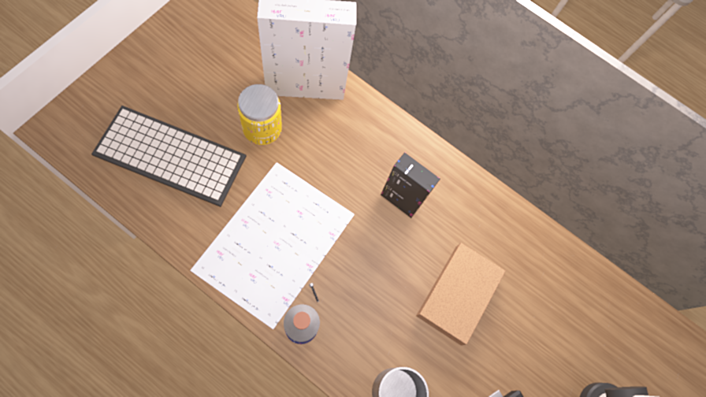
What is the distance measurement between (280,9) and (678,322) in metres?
1.07

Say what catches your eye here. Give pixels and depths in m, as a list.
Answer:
- keyboard [169, 155]: 1.122 m
- box [306, 46]: 1.028 m
- jar [260, 114]: 1.055 m

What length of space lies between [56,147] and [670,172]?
1445mm

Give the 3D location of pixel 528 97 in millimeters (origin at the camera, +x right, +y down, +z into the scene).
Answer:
(478, -276, 1408)

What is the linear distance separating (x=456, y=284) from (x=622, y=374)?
1.315 ft

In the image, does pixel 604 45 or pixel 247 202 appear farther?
pixel 604 45

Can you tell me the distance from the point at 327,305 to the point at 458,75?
2.713 feet

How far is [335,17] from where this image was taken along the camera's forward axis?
964mm

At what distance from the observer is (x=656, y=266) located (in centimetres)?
162.3

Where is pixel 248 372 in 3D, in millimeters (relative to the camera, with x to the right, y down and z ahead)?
(-375, 625, 1857)

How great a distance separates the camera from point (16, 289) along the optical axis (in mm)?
1868

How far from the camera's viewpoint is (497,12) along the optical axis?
49.29 inches

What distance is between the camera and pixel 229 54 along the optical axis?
1236mm

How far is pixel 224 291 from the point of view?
105.8cm

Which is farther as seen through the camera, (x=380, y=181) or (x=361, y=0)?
(x=361, y=0)

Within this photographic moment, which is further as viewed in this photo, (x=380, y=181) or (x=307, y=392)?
(x=307, y=392)

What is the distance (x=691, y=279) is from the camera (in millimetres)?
1560

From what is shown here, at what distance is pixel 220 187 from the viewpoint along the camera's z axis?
43.69 inches
